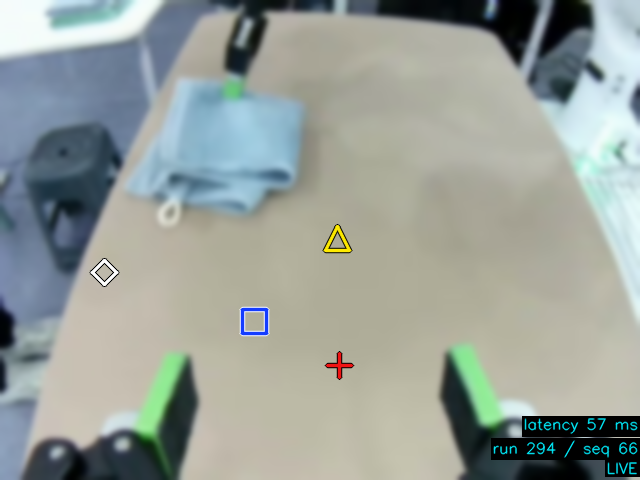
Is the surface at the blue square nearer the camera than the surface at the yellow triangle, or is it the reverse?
the surface at the blue square
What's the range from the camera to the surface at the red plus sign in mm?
approx. 371 millimeters
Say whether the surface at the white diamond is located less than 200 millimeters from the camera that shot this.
no
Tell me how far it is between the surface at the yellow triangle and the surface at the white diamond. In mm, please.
approx. 242 millimeters
